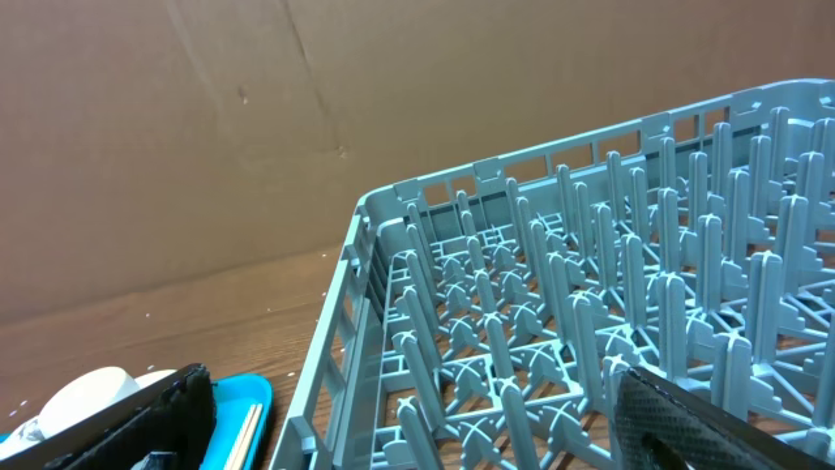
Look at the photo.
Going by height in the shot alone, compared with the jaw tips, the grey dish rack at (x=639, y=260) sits higher.
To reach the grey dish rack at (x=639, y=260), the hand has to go right.
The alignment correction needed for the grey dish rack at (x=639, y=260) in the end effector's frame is 172 millimetres to the right and 82 millimetres down.
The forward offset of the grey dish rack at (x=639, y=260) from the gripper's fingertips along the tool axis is 214 millimetres.
